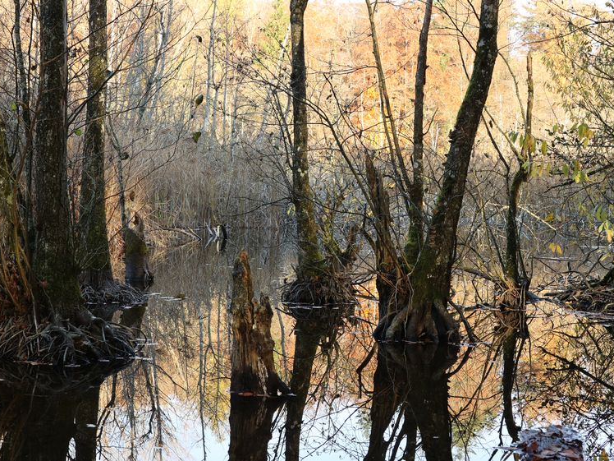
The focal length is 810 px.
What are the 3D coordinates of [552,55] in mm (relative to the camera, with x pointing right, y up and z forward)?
(4904, 3491, 16423)

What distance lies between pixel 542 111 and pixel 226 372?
1507 inches

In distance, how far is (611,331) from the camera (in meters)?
9.48

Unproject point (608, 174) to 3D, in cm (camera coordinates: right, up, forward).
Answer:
(420, 78, 1148)

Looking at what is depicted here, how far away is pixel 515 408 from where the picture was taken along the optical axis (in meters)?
6.09

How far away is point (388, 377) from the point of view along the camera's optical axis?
22.7 ft

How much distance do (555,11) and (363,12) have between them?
2402 centimetres

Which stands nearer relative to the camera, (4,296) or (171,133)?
(4,296)

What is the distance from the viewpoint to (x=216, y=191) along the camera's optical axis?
22382mm

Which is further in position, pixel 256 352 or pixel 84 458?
pixel 256 352

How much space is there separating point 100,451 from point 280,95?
2932cm

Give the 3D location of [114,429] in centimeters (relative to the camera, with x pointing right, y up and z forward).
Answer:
(-124, -128, 521)

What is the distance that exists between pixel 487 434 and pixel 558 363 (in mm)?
2780

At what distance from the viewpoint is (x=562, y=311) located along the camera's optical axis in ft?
36.7

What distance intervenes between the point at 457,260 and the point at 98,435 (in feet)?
19.3

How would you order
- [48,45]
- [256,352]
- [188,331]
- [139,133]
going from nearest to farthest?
[256,352]
[48,45]
[188,331]
[139,133]

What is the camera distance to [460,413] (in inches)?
230

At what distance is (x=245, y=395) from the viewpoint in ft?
19.8

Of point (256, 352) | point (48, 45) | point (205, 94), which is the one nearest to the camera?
point (256, 352)

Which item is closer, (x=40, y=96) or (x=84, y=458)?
(x=84, y=458)

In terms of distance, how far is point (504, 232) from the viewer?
15618 millimetres

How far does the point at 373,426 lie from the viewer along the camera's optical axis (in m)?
5.55

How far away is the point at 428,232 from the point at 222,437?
3898 millimetres
